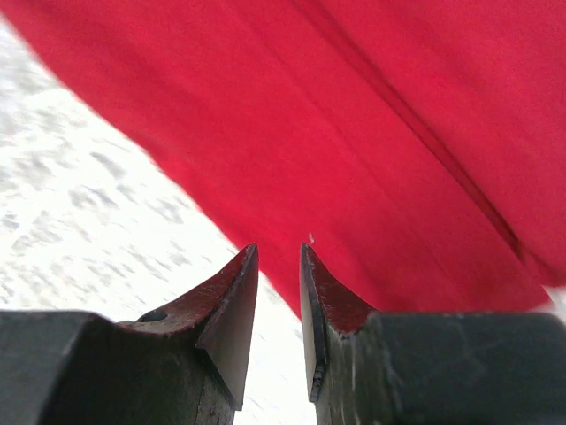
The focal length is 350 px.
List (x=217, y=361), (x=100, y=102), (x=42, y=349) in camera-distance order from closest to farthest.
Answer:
(x=42, y=349), (x=217, y=361), (x=100, y=102)

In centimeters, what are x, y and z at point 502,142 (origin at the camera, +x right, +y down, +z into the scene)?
(10.5, -3.4, 16.9)

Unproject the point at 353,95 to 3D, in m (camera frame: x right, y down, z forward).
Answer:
(0.033, -0.061, 0.183)

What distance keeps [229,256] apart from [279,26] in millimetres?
142

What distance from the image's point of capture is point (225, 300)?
0.09 m

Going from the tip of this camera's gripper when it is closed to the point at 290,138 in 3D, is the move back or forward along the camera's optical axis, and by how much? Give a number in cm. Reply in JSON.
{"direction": "forward", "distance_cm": 4.7}

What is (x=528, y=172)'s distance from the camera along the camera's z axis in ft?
0.56

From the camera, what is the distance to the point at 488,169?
0.18 meters

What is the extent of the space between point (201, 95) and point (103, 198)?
108 mm

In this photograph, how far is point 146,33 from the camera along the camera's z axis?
0.19 metres

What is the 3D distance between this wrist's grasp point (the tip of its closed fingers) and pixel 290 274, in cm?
8.2

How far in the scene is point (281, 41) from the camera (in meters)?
0.18

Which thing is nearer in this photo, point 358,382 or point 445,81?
point 358,382

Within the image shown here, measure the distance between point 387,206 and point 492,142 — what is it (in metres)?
0.06

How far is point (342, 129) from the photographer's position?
0.622ft

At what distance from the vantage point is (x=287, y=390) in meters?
0.26

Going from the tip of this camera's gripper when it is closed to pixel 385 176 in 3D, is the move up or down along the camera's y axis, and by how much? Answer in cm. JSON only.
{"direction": "up", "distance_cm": 3.7}

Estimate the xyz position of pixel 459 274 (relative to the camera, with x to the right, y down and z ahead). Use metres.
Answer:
(0.099, 0.037, 0.202)

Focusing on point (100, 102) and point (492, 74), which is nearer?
point (492, 74)

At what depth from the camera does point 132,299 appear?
0.27 metres

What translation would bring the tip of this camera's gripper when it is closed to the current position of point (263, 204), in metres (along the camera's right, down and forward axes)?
(-0.011, -0.022, 0.065)

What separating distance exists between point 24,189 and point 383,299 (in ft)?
0.88

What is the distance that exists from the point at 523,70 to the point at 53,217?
0.31 m

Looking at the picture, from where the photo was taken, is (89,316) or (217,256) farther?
(217,256)

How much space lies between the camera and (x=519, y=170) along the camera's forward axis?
0.17 meters

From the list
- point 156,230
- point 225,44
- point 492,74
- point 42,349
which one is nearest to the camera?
point 42,349

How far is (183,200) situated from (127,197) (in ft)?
0.14
